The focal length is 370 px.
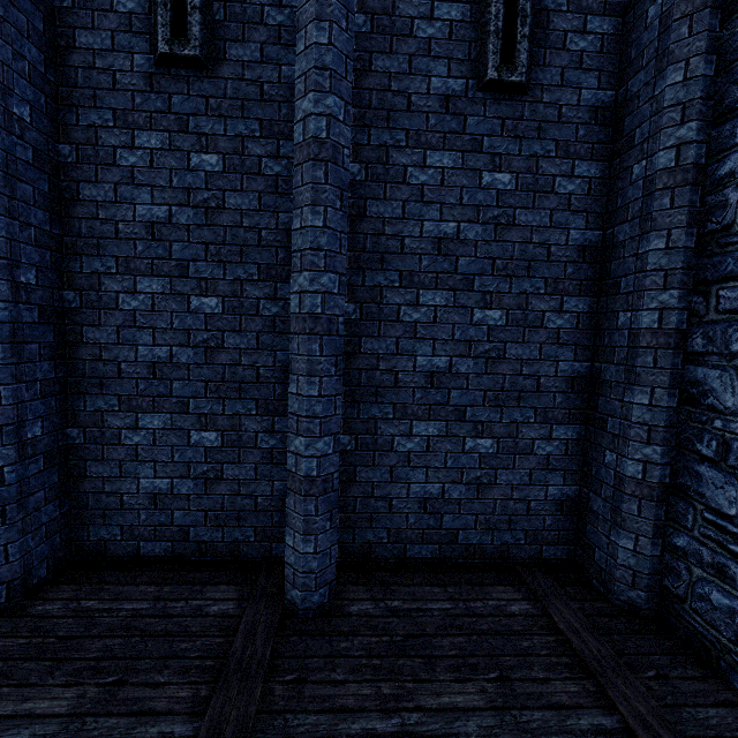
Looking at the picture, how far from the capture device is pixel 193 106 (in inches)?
152

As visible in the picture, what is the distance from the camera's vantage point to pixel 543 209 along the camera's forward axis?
4145 millimetres

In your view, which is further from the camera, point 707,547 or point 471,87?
point 471,87

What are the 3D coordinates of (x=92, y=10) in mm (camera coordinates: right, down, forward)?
(-2801, -3631, 3742)

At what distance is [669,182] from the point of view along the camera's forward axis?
11.4ft

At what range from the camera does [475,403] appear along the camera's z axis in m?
4.30

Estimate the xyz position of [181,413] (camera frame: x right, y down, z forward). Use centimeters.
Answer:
(-210, 50, 414)

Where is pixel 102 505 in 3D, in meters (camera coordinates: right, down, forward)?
(-3.03, 1.55, 4.18)

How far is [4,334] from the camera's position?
332 cm

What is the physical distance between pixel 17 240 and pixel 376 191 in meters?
3.46

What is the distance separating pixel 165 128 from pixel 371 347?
3.16 meters

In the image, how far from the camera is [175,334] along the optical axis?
13.3 ft

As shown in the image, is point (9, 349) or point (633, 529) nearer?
point (9, 349)

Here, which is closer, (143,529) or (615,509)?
(615,509)

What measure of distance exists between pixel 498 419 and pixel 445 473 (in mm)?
892

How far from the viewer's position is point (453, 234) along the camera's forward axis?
4.12 meters

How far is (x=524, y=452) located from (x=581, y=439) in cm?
71

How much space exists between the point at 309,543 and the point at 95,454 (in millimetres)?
2674

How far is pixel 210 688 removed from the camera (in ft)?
9.14

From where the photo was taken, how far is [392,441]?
429cm

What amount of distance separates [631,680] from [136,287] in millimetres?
5818
